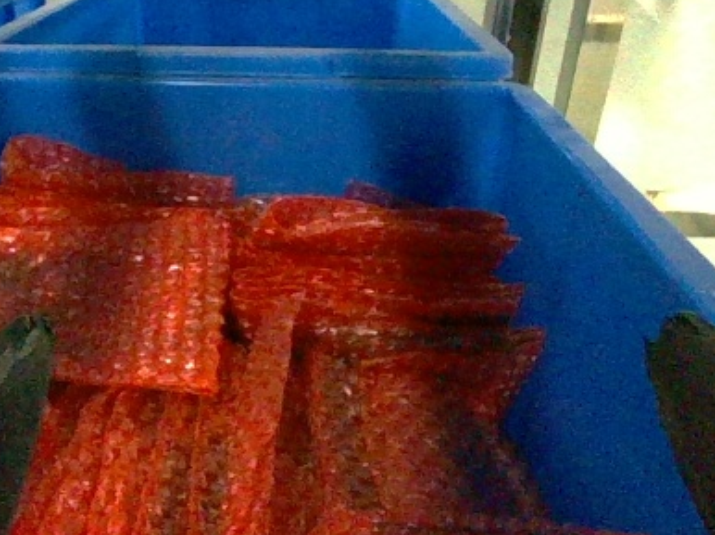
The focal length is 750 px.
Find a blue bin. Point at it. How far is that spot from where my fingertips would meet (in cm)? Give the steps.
Where the fingertips would meet: pixel (344, 336), depth ≈ 10.1 cm
Blue bin: pixel (189, 23), depth ≈ 90.0 cm
Forward = object depth - fingertip depth = 90.0 - 10.1 = 79.9 cm
Right of the fingertips ≈ -11.5 cm
Down from the fingertips ≈ -19.7 cm
Distance = √(forward² + right² + down²) = √(79.9² + (-11.5)² + (-19.7)²) = 83.1 cm
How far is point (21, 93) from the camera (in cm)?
46.3
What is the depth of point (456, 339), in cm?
36.4
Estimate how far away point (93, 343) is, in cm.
32.2
